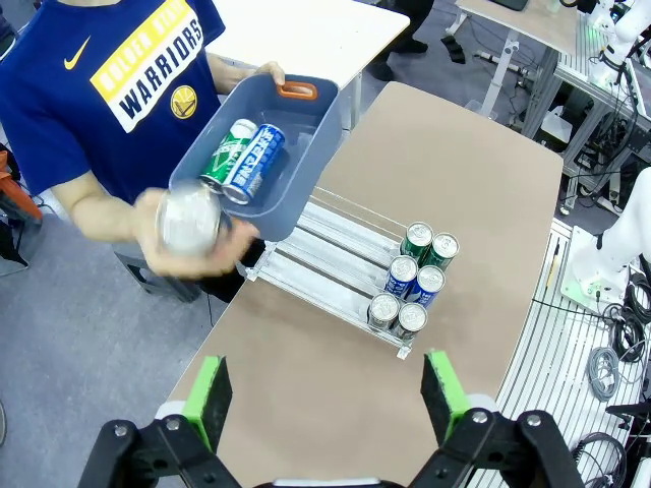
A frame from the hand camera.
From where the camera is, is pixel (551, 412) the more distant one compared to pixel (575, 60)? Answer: no
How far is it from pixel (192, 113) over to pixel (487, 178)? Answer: approx. 734 mm
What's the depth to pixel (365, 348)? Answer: approx. 723 mm
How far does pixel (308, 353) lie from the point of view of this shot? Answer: approx. 722 mm
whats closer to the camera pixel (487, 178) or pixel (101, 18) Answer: pixel (101, 18)
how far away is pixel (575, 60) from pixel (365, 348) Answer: approx. 1782 mm
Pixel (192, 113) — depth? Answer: approx. 656 mm
